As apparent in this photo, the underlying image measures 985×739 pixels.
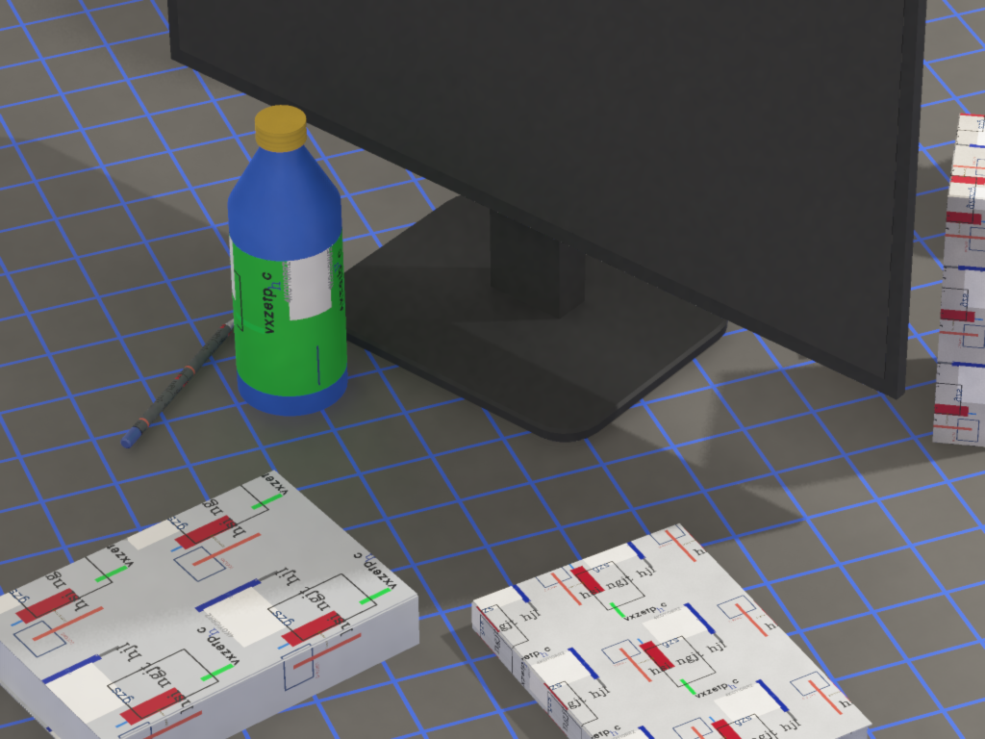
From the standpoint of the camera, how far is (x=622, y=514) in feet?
8.654

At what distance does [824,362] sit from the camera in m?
2.620

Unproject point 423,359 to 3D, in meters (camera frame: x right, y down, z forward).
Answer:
(-0.042, -0.006, 2.743)

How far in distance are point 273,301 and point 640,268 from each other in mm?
219

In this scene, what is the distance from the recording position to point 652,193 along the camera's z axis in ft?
8.683

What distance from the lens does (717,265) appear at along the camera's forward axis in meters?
2.640

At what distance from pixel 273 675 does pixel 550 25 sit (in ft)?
1.404

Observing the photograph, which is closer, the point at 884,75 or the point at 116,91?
the point at 884,75

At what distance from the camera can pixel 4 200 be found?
9.512 ft

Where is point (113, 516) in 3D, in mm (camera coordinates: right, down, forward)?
(-222, 86, 2641)

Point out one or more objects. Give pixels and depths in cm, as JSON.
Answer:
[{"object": "monitor", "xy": [608, 181], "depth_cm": 266.7}, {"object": "pen", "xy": [177, 385], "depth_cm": 273.0}]

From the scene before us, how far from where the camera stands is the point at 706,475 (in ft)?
8.746

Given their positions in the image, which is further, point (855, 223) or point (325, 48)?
point (325, 48)

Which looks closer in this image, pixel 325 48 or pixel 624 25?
pixel 624 25

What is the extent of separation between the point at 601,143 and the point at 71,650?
44.5cm

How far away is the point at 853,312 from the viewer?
258.3 cm

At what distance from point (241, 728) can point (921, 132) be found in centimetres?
71.7

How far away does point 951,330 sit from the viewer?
2.637 meters
